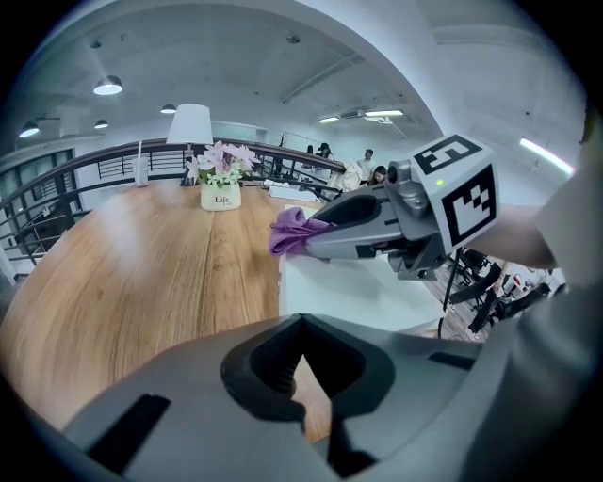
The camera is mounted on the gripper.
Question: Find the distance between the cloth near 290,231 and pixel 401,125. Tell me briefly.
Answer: About 5210mm, straight-line.

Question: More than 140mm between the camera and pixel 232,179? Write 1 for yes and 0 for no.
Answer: 1

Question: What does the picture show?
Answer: A hand-held gripper with square black-and-white markers holds a purple cloth over a table with a lamp and a pot of flowers, while another gripper's jaws show in the foreground.

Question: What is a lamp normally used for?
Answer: A lamp is used to give light.

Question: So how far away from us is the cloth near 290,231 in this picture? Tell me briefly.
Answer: I'd say 161mm.

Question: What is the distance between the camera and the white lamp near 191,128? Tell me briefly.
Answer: 416mm from the camera.

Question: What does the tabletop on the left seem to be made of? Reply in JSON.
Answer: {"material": "wood"}

